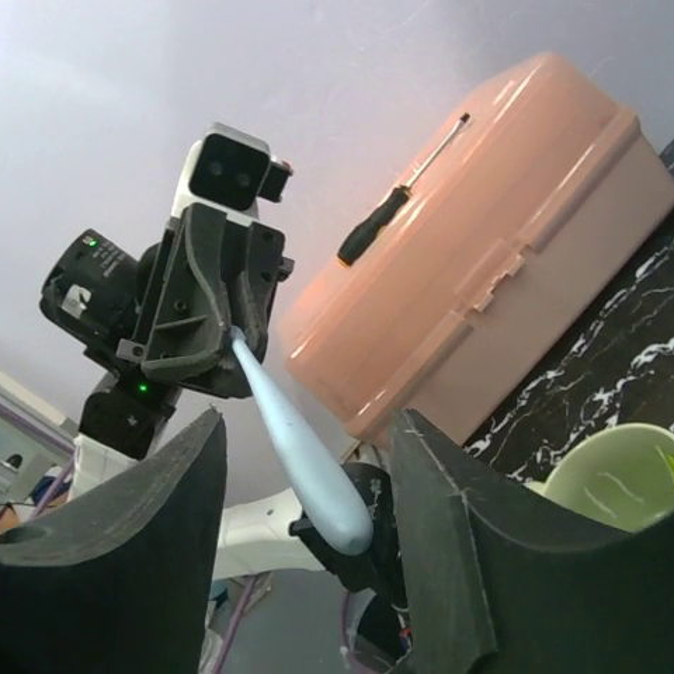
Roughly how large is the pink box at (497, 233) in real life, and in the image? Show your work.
Actual size ≈ 40.4 cm
Endpoints: (338, 416), (614, 101)
Size in pixels = sqrt((614 - 338)^2 + (416 - 101)^2) = 419 px
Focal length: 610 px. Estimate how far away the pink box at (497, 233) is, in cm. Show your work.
Depth = focal length * actual size / size in pixels = 610 * 40.4 / 419 = 58.8 cm
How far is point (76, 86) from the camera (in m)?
0.706
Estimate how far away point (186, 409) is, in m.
0.819
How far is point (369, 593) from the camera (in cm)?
61.7
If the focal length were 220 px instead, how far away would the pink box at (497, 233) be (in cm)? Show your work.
Depth = focal length * actual size / size in pixels = 220 * 40.4 / 419 = 21.2 cm
